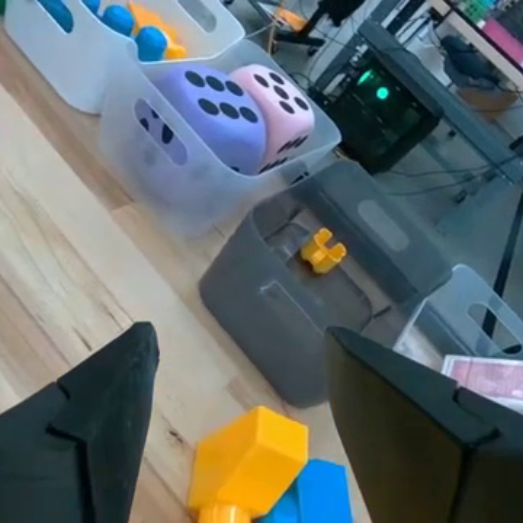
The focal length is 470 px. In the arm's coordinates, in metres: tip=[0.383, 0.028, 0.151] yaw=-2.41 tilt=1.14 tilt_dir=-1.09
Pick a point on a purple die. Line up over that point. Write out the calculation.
Purple die: pixel (211, 100)
Where the gripper would land: (49, 508)
Gap right in the picture ≈ 0.040 m
Gap up in the picture ≈ 0.254 m
Picture right, in the arm's axes = (cos(yaw), sin(yaw)) = (cos(-2.41), sin(-2.41)) = (-0.744, -0.668)
Picture up, in the arm's axes = (-sin(yaw), cos(yaw)) = (0.668, -0.744)
Move = gap right × picture right + gap up × picture up = 0.040 × (-0.744, -0.668) + 0.254 × (0.668, -0.744) = (0.140, -0.216) m
New position = tip + move = (0.383, 0.028) + (0.140, -0.216) = (0.523, -0.188) m
Distance to move = √(0.140² + (-0.216)²) = 0.257 m
Lined up before moving (within 0.02 m)? 0.257 ≥ 0.02, so no
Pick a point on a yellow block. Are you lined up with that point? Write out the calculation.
Yellow block: pixel (252, 456)
Where the gripper would land: (49, 508)
Gap right in the picture ≈ 0.080 m
Gap up in the picture ≈ 0.021 m
Picture right, in the arm's axes = (cos(yaw), sin(yaw)) = (cos(-2.41), sin(-2.41)) = (-0.744, -0.668)
Picture up, in the arm's axes = (-sin(yaw), cos(yaw)) = (0.668, -0.744)
Move = gap right × picture right + gap up × picture up = 0.080 × (-0.744, -0.668) + 0.021 × (0.668, -0.744) = (-0.045, -0.069) m
New position = tip + move = (0.383, 0.028) + (-0.045, -0.069) = (0.338, -0.041) m
Distance to move = √((-0.045)² + (-0.069)²) = 0.082 m
Lined up (within 0.02 m)? 0.082 ≥ 0.02, so no
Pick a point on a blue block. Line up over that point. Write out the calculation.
Blue block: pixel (314, 501)
Where the gripper would land: (49, 508)
Gap right in the picture ≈ 0.137 m
Gap up in the picture ≈ 0.014 m
Picture right, in the arm's axes = (cos(yaw), sin(yaw)) = (cos(-2.41), sin(-2.41)) = (-0.744, -0.668)
Picture up, in the arm's axes = (-sin(yaw), cos(yaw)) = (0.668, -0.744)
Move = gap right × picture right + gap up × picture up = 0.137 × (-0.744, -0.668) + 0.014 × (0.668, -0.744) = (-0.093, -0.102) m
New position = tip + move = (0.383, 0.028) + (-0.093, -0.102) = (0.290, -0.074) m
Distance to move = √((-0.093)² + (-0.102)²) = 0.138 m
Lined up before moving (within 0.02 m)? 0.138 ≥ 0.02, so no
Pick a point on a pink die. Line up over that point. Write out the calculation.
Pink die: pixel (281, 100)
Where the gripper would land: (49, 508)
Gap right in the picture ≈ 0.112 m
Gap up in the picture ≈ 0.318 m
Picture right, in the arm's axes = (cos(yaw), sin(yaw)) = (cos(-2.41), sin(-2.41)) = (-0.744, -0.668)
Picture up, in the arm's axes = (-sin(yaw), cos(yaw)) = (0.668, -0.744)
Move = gap right × picture right + gap up × picture up = 0.112 × (-0.744, -0.668) + 0.318 × (0.668, -0.744) = (0.129, -0.311) m
New position = tip + move = (0.383, 0.028) + (0.129, -0.311) = (0.512, -0.283) m
Distance to move = √(0.129² + (-0.311)²) = 0.337 m
Lined up before moving (within 0.02 m)? 0.337 ≥ 0.02, so no
